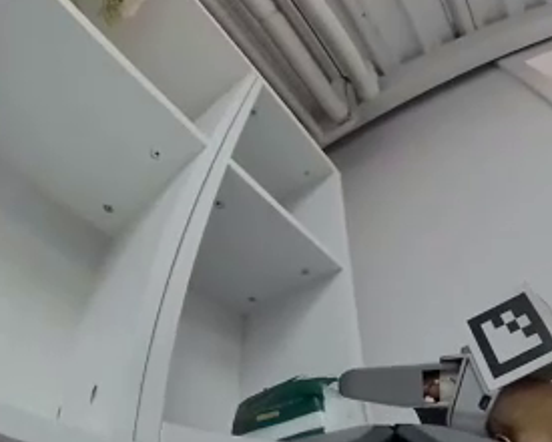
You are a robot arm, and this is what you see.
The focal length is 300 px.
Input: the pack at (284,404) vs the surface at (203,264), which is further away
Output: the surface at (203,264)
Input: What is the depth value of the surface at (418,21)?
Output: 136.4 centimeters
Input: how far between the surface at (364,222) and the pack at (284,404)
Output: 89.7 centimeters
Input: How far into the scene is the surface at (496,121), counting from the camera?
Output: 97.2 centimeters
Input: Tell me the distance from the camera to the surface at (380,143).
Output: 141.5 centimeters
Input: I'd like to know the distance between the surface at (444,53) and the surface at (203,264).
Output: 156.5 centimeters
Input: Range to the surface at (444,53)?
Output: 133.4 centimeters
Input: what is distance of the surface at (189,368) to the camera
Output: 48.5 centimeters
